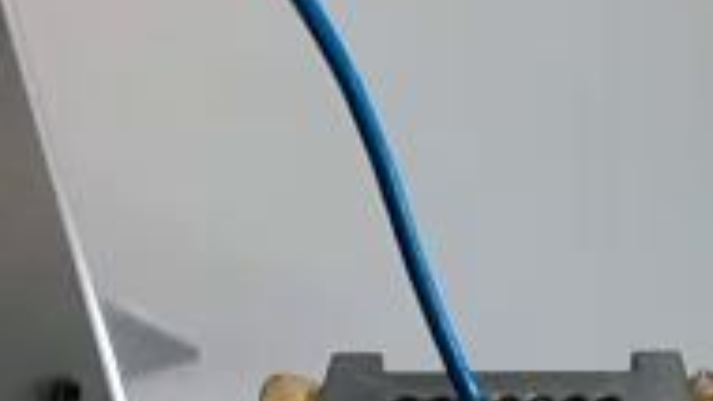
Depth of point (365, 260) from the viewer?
About 105.7 centimeters
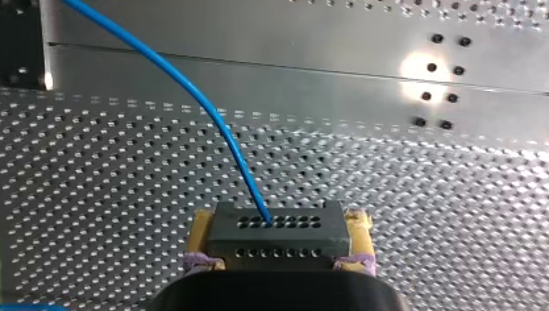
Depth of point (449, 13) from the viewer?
About 42.1 centimeters
